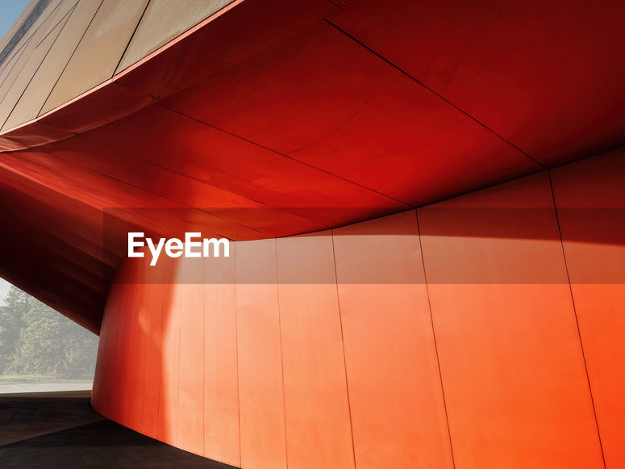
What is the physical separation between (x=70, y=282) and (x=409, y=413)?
13878mm

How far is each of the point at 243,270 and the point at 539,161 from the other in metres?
4.10

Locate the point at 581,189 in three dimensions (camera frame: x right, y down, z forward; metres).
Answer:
(2.16, -0.36, 3.81)

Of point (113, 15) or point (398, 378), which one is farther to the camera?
point (398, 378)

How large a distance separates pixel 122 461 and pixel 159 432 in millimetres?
1965

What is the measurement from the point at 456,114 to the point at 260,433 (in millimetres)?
4694

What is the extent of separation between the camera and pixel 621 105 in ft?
10.6

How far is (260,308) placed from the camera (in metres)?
6.08

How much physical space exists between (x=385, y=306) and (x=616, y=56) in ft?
9.28

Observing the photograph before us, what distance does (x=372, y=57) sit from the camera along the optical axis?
2.74 meters

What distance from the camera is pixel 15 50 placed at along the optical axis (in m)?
7.88

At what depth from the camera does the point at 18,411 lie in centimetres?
1264

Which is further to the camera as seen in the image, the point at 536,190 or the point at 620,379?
the point at 536,190

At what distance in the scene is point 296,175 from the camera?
13.7 feet

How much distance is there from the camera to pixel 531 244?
13.0 feet

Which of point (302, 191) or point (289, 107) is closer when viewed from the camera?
point (289, 107)

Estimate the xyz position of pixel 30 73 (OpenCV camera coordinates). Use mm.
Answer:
(-3599, -2045, 5033)

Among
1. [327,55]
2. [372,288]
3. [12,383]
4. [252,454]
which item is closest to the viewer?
[327,55]

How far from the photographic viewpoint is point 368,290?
490cm

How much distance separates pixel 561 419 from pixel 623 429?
374 mm

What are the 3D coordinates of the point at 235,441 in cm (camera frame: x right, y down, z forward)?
(-116, 305, 611)

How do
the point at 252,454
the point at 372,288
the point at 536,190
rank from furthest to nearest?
1. the point at 252,454
2. the point at 372,288
3. the point at 536,190

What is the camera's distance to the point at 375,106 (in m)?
3.18
